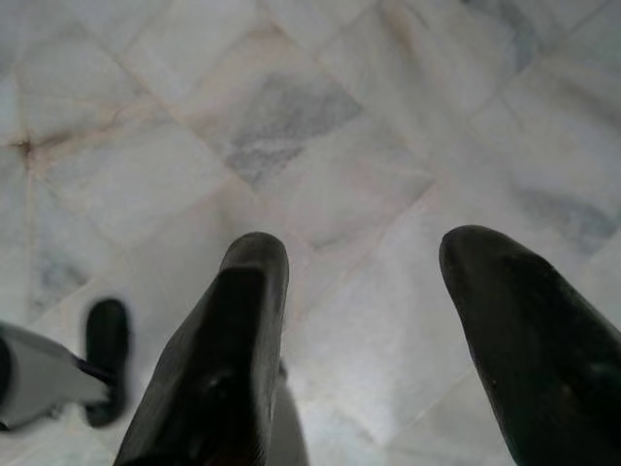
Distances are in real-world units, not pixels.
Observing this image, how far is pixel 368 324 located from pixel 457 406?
194 millimetres

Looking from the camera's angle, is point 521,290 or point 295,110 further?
point 295,110

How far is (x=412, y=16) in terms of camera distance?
73.3 cm

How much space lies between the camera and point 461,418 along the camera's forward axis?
2.068 ft

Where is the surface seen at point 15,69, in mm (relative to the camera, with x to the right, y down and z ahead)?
(-518, -279, 684)

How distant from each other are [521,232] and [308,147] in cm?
40.1

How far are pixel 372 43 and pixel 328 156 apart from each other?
23.4cm

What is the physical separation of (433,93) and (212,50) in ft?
1.33

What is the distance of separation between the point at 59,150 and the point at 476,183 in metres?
0.72

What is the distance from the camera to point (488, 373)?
0.252 feet

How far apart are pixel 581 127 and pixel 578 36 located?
214mm

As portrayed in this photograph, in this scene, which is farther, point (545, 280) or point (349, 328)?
point (349, 328)

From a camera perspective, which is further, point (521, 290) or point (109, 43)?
point (109, 43)

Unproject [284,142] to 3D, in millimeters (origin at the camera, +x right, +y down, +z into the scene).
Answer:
(-46, -150, 680)

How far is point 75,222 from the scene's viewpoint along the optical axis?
2.124 feet

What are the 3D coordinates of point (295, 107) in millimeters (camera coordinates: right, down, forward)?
(-28, -214, 691)

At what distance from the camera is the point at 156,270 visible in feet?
2.10

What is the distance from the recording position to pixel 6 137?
0.67 meters

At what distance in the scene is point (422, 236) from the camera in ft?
2.19

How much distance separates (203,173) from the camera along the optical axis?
66.7cm

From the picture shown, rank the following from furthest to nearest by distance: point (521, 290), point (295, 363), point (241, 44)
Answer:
point (241, 44) > point (295, 363) > point (521, 290)

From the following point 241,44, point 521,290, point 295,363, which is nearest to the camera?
point 521,290

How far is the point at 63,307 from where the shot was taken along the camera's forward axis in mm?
626
